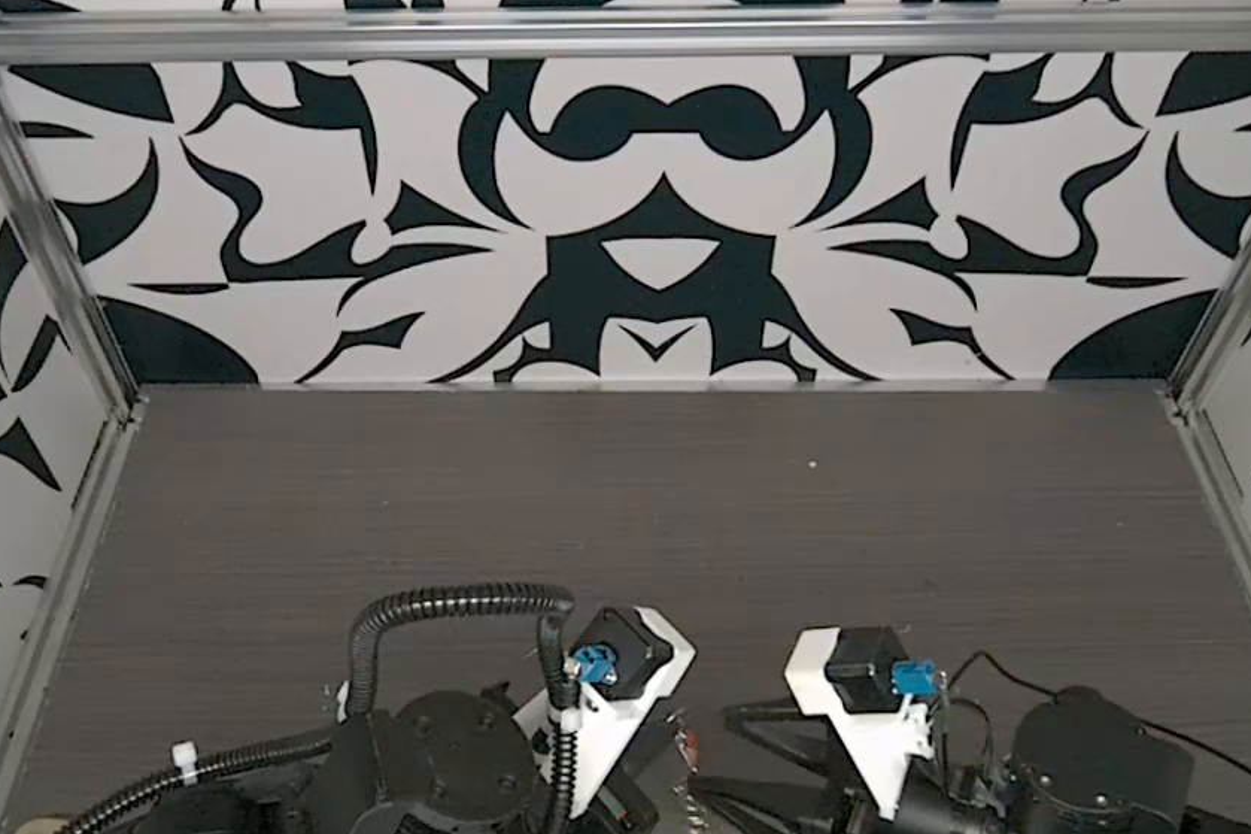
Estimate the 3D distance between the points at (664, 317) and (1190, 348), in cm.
58.1
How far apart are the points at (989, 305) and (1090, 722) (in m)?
0.817
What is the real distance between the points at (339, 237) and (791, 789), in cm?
80.1
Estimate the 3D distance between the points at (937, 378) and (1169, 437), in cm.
25.1
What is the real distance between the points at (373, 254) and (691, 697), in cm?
78.2
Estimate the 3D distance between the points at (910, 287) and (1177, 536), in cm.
36.7
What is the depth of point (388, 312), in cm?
119.8
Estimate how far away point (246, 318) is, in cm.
120.2
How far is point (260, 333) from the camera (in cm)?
122.1
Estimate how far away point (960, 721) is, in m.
0.521
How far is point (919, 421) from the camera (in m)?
1.227
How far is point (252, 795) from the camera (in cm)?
45.5
